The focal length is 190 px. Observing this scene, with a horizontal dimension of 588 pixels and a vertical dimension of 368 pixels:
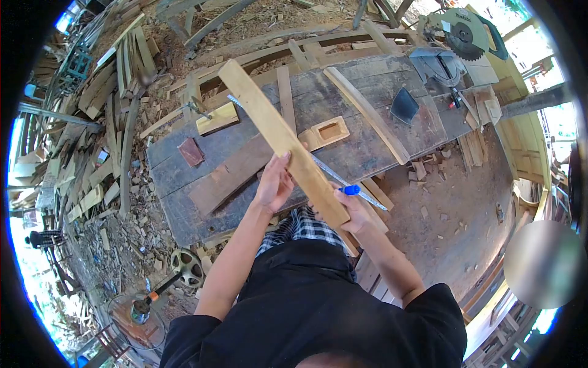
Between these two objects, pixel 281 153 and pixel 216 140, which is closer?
pixel 281 153

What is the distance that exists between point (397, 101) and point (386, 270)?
549 millimetres

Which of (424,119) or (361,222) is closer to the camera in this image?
(361,222)

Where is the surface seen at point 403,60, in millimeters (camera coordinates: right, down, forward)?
(453, -523, 567)

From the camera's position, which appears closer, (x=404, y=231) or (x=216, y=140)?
(x=216, y=140)

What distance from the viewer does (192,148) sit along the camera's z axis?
564 mm

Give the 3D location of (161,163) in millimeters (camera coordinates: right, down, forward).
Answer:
(-514, -83, 585)

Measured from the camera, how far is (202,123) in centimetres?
56.1

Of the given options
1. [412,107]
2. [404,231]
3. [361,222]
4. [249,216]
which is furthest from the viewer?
[404,231]

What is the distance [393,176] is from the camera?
1.32 metres

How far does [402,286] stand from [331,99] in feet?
1.90

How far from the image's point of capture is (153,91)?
1267 millimetres

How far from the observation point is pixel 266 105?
0.36 m

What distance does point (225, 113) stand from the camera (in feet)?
1.82

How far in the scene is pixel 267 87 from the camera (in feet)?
1.88

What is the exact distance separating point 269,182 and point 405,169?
4.427 ft

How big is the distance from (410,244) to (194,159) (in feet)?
5.34

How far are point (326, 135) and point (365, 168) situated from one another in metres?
0.17

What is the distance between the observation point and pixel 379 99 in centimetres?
57.5

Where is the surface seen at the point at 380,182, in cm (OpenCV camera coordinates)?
(63.5, -1.9, 130.8)

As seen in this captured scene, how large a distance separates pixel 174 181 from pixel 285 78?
53.9cm

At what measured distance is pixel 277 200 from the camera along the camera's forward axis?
383 mm

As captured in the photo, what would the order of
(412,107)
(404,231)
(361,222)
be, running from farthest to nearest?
(404,231)
(412,107)
(361,222)
